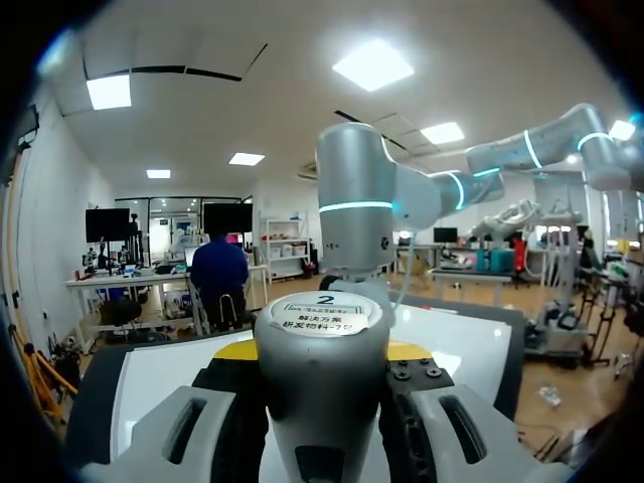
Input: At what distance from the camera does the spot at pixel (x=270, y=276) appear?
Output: 470cm
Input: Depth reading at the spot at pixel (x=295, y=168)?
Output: 449cm
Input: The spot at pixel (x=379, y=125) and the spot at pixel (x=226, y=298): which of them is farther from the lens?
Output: The spot at pixel (x=379, y=125)
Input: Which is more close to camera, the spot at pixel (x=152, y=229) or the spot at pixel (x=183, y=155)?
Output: The spot at pixel (x=183, y=155)
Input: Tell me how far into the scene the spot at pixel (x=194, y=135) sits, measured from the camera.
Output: 241cm
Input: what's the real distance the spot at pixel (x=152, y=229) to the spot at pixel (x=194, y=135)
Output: 342cm
